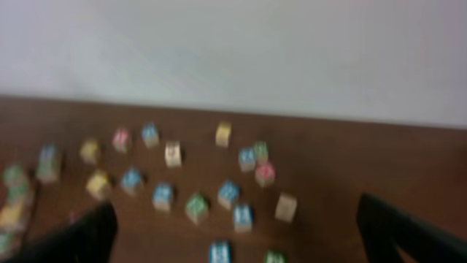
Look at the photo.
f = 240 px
how far is the hand from the green block at (197, 204) at the finger tips
Give it in cm. roughly 35.5 cm
